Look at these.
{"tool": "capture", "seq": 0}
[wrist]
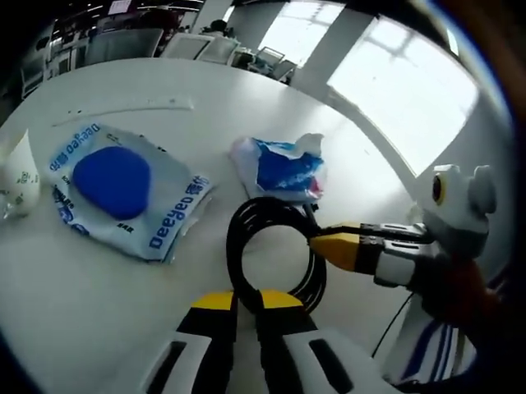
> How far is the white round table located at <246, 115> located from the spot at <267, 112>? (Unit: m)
roughly 0.075 meters
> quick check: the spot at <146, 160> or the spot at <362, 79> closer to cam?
the spot at <146, 160>
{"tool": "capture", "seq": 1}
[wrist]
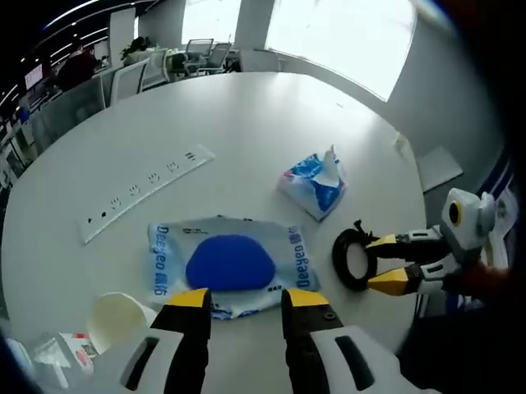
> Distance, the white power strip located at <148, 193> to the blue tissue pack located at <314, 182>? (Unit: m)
roughly 0.287 meters
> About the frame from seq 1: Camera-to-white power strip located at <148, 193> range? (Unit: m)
roughly 0.268 meters
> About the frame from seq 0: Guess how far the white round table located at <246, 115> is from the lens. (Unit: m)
roughly 0.326 meters
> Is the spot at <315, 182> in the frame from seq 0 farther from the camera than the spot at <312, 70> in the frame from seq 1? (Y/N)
N
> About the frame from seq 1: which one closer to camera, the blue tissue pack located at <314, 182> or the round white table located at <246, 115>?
the blue tissue pack
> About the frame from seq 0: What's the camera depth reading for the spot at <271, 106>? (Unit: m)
roughly 0.411 meters
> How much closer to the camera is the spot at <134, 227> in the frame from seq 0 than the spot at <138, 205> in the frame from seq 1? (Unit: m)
0.127 meters
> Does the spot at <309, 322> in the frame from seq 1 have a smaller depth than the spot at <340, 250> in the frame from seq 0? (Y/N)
Y
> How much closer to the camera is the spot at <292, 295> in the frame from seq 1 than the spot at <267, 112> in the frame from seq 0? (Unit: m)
0.283 meters
